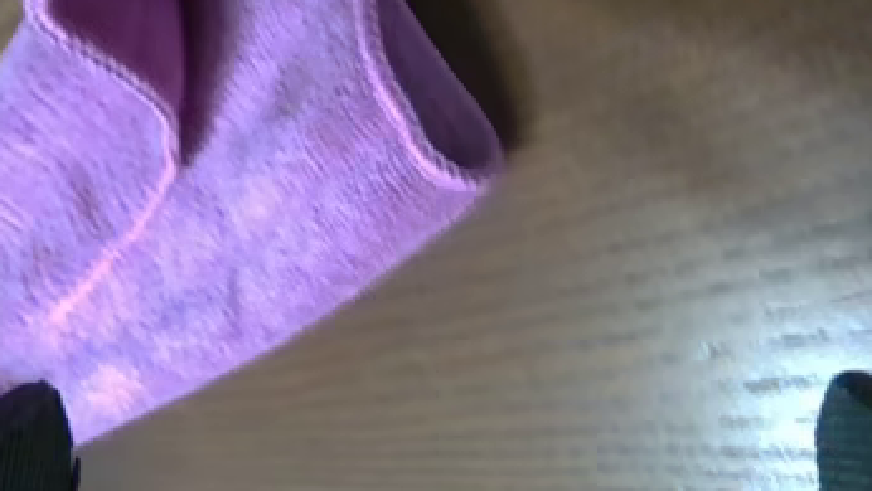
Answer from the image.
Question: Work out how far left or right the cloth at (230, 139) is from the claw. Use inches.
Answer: left 1.7

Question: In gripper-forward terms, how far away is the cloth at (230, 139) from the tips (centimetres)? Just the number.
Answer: 8.8

